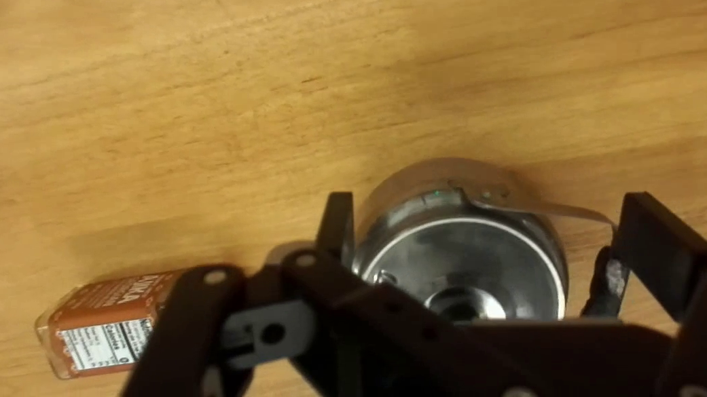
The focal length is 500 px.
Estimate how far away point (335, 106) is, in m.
0.28
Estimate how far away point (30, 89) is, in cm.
27.8
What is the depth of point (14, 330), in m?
0.33
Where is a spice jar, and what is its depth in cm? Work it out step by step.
Location: (100, 315)
Edges: (108, 277), (122, 371)
Apparent span = √((122 - 108)² + (371 - 277)²) = 95 px
Physical span ≈ 5.6 cm
Depth = focal length · physical span / apparent span = 500 · 5.6 / 95 = 29.5 cm
